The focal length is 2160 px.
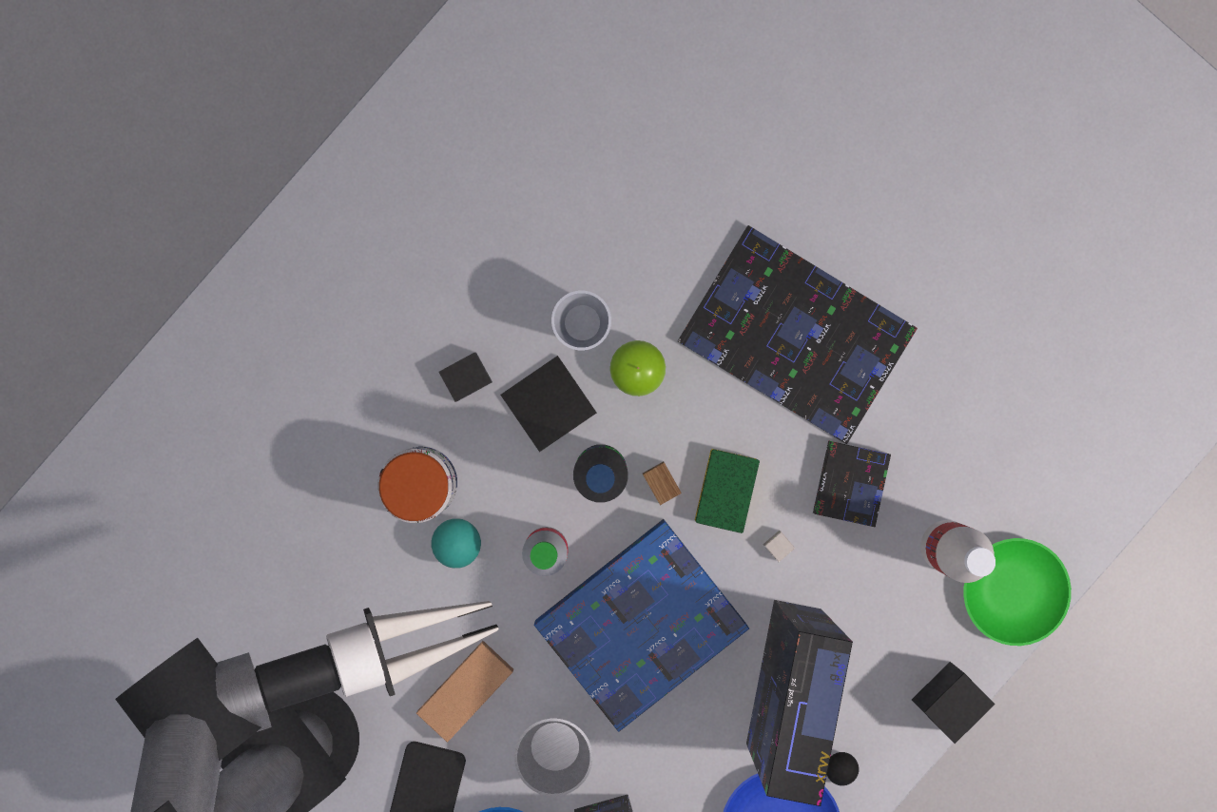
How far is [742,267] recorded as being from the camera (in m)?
2.474

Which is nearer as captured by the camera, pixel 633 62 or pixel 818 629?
pixel 818 629

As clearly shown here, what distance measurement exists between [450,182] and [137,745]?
0.744 m

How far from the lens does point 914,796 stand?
3117 millimetres

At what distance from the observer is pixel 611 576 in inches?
95.92

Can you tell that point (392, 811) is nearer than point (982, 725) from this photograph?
Yes

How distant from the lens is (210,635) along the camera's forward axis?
249.3 cm

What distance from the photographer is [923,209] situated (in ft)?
8.167

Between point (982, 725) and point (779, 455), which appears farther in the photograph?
point (982, 725)

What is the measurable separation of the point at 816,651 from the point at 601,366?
0.485 m

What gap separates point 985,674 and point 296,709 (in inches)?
31.19

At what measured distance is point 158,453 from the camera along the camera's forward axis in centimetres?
249.1

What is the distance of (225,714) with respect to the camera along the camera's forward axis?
6.742 feet

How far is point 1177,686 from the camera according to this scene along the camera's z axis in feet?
10.222

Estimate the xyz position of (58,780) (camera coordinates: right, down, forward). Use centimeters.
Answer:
(-63.5, 43.2, 249.5)

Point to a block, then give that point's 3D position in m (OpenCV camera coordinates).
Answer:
(465,377), at (-0.163, -0.033, 2.463)

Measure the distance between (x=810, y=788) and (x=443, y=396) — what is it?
64.2cm

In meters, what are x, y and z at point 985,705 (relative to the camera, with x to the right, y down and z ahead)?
(0.418, 0.333, 2.395)
